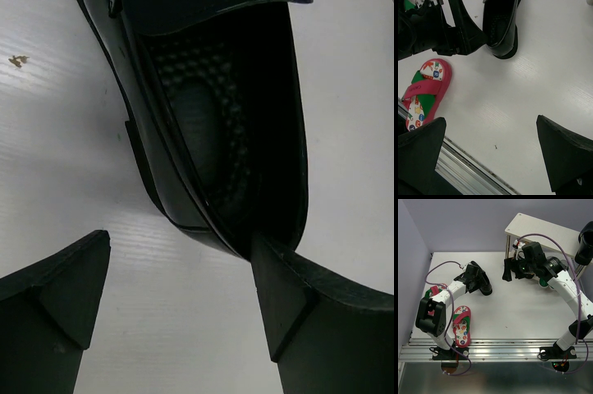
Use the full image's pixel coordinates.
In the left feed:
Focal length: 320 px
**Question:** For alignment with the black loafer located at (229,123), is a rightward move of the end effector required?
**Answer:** Yes

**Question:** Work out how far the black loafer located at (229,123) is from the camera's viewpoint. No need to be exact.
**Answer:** 8 inches

